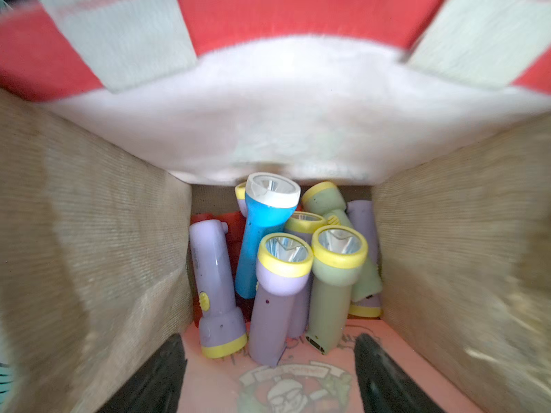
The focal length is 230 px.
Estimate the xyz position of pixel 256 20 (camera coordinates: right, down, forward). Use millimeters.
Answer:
(-7, -63, 84)

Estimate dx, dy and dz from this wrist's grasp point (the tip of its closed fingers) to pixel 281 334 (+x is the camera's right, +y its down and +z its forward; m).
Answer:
(0.008, 0.054, 0.109)

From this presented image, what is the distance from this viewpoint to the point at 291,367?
0.685 ft

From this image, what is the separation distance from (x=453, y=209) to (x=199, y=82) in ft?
0.530

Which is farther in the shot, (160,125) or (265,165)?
(265,165)

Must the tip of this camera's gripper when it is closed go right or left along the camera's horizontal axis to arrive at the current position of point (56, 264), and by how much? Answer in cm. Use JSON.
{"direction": "left", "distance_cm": 8.4}

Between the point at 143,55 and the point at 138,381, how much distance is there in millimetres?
101

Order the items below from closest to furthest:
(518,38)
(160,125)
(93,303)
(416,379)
(518,38)
(93,303)
(160,125)
(416,379)

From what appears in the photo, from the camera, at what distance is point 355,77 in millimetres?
107

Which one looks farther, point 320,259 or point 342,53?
point 320,259

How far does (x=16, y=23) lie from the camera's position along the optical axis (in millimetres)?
66

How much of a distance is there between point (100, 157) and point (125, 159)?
2.6 centimetres

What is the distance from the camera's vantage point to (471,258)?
136 mm

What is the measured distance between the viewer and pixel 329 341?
22.0cm

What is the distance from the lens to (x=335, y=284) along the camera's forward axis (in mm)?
194

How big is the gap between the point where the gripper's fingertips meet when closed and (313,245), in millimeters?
107

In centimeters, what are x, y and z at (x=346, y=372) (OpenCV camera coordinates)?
(6.2, 13.6, 20.1)

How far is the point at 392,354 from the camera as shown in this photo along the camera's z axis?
205mm

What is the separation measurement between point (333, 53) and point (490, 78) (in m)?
0.058

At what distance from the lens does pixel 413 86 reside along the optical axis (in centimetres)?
10.3

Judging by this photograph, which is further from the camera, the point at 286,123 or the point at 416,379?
the point at 416,379

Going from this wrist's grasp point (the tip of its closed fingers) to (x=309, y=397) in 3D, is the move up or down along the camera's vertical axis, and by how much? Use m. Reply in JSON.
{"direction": "down", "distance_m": 0.091}

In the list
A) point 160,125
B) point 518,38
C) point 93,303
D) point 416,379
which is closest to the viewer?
point 518,38

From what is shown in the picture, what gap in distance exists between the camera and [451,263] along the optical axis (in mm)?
149

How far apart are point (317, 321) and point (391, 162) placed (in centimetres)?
14.8

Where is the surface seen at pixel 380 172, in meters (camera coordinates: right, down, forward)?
(0.098, -0.029, 0.221)
